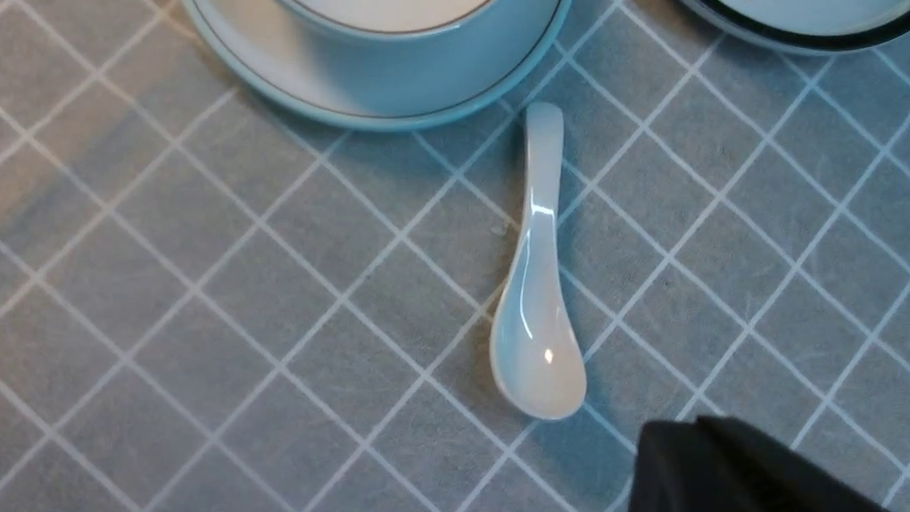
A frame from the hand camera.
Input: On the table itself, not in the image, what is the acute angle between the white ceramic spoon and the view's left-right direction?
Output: 89 degrees
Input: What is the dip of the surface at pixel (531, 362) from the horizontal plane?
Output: 31 degrees
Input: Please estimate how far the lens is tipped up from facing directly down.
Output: 17 degrees
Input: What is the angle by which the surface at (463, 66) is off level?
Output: 8 degrees
